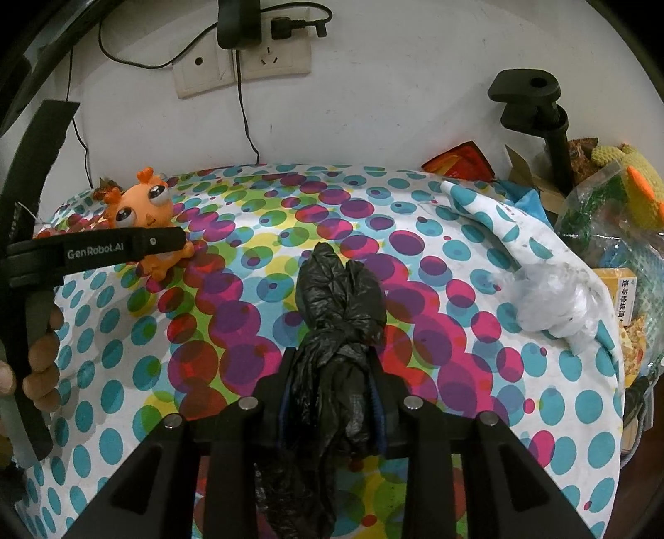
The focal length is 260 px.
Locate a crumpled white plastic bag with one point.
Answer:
(552,303)

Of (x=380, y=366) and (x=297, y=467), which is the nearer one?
(x=297, y=467)

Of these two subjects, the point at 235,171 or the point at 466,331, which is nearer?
the point at 466,331

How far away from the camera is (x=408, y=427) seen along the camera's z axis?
6.7 cm

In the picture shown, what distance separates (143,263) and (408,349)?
0.198 m

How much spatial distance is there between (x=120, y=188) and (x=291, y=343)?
0.452 metres

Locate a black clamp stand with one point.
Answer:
(535, 104)

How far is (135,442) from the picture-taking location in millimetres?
93

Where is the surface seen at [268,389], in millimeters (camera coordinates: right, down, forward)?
(-21, 36, 83)

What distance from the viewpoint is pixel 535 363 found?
0.115 metres

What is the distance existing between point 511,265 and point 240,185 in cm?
28.3

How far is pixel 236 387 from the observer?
0.121m

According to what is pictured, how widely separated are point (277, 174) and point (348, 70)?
14.8 cm

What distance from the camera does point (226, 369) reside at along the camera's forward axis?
128mm

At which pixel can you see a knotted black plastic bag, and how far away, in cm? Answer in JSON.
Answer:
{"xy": [340, 290], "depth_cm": 11.2}

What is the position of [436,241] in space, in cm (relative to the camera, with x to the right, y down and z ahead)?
(8.7, -3.6, 18.8)

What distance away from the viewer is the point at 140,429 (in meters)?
0.099

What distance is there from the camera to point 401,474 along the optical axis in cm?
8.9

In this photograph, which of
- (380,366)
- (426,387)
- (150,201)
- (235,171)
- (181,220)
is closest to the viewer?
(380,366)

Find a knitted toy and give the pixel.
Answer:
(645, 171)

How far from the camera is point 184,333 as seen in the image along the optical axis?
142mm
